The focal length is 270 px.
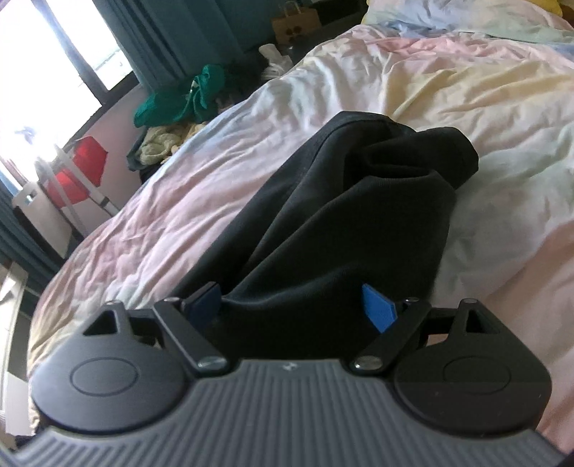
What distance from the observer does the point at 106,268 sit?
427 mm

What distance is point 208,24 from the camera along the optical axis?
115.3cm

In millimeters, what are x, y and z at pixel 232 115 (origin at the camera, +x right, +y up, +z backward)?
(-130, 237, -537)

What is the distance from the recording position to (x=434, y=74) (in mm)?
372

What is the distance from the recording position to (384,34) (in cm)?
56.4

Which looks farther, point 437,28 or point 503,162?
point 437,28

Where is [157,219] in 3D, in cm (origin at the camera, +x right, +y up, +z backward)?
(-24.3, 0.9, -43.8)

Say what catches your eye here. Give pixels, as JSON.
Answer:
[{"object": "black garment", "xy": [345, 201]}]

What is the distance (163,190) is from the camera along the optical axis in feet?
1.566

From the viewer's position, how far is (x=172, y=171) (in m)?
0.501

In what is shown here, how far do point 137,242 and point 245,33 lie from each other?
1.444 metres

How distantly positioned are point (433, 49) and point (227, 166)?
1.708 ft

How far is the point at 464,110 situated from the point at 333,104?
0.222 m

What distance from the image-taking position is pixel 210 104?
1105 mm

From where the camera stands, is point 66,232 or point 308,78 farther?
point 66,232

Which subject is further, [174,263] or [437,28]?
[437,28]

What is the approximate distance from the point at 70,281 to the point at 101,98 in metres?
1.401

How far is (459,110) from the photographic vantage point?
0.309 m
